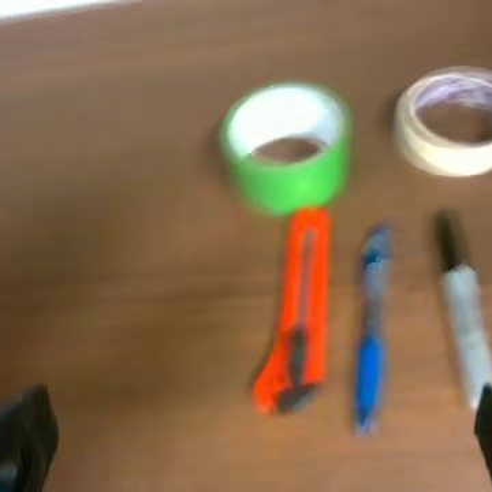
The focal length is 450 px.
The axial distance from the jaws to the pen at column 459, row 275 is 0.190 m.
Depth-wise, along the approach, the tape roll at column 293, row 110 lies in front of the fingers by 0.294 m.
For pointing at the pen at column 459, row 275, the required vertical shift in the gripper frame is down.
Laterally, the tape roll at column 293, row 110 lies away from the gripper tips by 0.017 m to the right.
